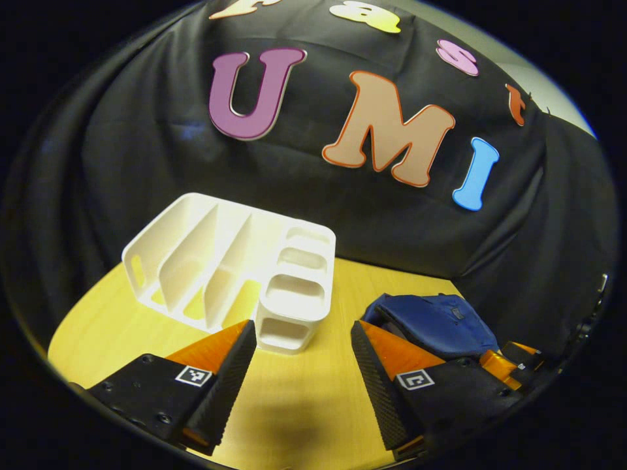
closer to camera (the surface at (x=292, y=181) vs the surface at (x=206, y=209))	The surface at (x=206, y=209).
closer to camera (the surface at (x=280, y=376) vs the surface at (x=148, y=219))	The surface at (x=280, y=376).
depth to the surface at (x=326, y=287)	29.9 centimetres.
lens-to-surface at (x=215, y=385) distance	5.8 centimetres.
